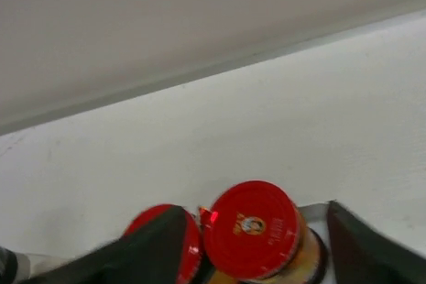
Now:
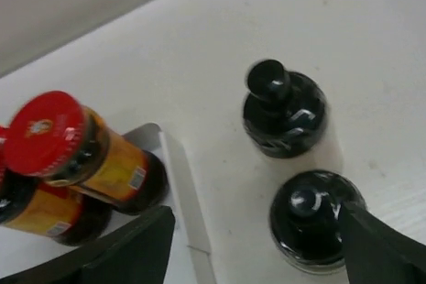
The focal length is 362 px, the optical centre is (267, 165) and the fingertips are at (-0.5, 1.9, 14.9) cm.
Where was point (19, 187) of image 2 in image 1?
[209, 269]
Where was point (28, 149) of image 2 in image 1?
[237, 249]
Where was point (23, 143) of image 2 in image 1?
[232, 238]
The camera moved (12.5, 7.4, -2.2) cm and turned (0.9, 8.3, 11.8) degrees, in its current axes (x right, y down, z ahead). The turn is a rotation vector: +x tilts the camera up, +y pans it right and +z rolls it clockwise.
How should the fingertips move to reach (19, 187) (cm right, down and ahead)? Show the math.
Same point in image 1: (209, 269)
Lens distortion: small
Corrected for the turn = (209, 269) rotated by (-0.9, -8.3, -11.8) degrees = (178, 294)
Disparity in x = 178 - 19 = 159 px
Pixels from centre = 178 - 267 = -89 px
Depth = (focal length × move right - pixels from centre × move ahead) / disparity = (362 × 12.5 - (-89) × (-2.2)) / 159 = (4525 - 195.8) / 159 = 4329.2 / 159 = 27.2 cm
Right of the camera ≈ -18.9 cm
Down from the camera ≈ 1.7 cm
From the fingertips = (right, down, depth) - fingertips = (-18.9, 1.7, 27.2) - (-0.5, 1.9, 14.9) = (-18.4, -0.2, 12.3) cm
Between the fingers? no
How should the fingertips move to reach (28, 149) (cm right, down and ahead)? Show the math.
Same point in image 1: (237, 249)
Lens distortion: small
Corrected for the turn = (237, 249) rotated by (-0.9, -8.3, -11.8) degrees = (202, 267)
Disparity in x = 202 - 28 = 174 px
Pixels from centre = 202 - 267 = -65 px
Depth = (focal length × move right - pixels from centre × move ahead) / disparity = (362 × 12.5 - (-65) × (-2.2)) / 174 = (4525 - 143) / 174 = 4382 / 174 = 25.2 cm
Right of the camera ≈ -16.9 cm
Down from the camera ≈ -1.1 cm
From the fingertips = (right, down, depth) - fingertips = (-16.9, -1.1, 25.2) - (-0.5, 1.9, 14.9) = (-16.4, -3.0, 10.3) cm
Between the fingers? no
